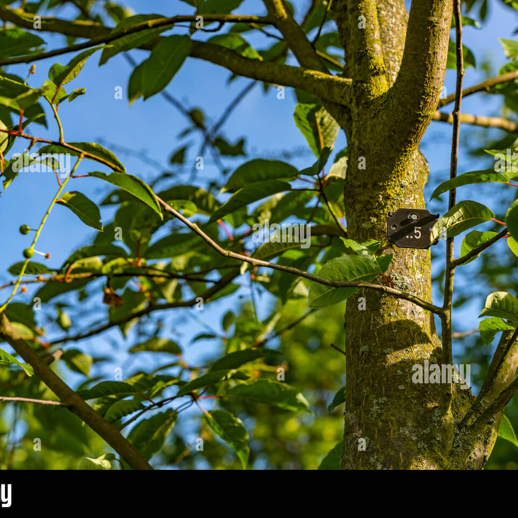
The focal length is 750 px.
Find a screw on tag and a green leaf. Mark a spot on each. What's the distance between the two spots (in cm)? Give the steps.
Screw on tag: at (410, 227), depth ≈ 85.9 cm
Green leaf: at (86, 149), depth ≈ 82.7 cm
Offset in the image plane ≈ 37.4 cm
Depth offset = 85.9 - 82.7 = 3.2 cm
Distance = √(offset in the image plane² + depth offset²) = √(37.4² + 3.2²) = 37.5 cm
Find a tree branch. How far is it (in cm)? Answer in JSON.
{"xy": [296, 270], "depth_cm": 75.1}
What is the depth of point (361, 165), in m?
0.894
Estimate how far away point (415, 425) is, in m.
0.764
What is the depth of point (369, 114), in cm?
89.5
